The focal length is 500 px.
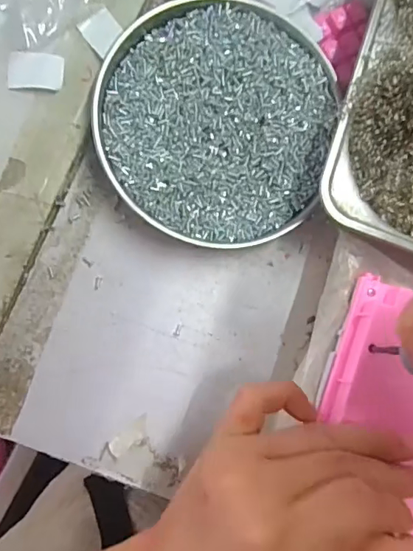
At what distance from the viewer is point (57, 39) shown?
10.95 inches

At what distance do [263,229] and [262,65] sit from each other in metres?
0.092

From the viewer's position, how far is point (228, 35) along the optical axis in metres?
0.279

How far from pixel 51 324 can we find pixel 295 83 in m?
0.192

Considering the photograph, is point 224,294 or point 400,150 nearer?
point 400,150

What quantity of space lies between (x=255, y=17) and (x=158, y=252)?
5.60 inches

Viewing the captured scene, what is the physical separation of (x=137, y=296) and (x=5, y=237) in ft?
0.254

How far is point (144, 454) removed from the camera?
0.914ft

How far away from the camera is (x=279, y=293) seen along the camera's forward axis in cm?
29.5

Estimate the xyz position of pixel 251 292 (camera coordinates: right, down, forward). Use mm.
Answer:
(26, 10, 293)

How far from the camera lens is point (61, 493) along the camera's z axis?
1.314 feet

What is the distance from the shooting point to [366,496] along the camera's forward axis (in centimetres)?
19.4

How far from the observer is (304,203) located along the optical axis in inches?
11.13

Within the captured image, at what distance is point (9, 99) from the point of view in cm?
27.6

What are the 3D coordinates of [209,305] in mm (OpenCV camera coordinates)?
(2, 18, 289)

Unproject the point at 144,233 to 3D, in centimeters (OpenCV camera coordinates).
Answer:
(-3.5, -2.4, 28.6)

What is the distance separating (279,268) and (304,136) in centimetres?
7.7

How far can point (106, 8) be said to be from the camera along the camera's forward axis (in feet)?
0.933

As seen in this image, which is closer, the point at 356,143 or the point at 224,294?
the point at 356,143

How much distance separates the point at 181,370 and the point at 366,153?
15.7 cm
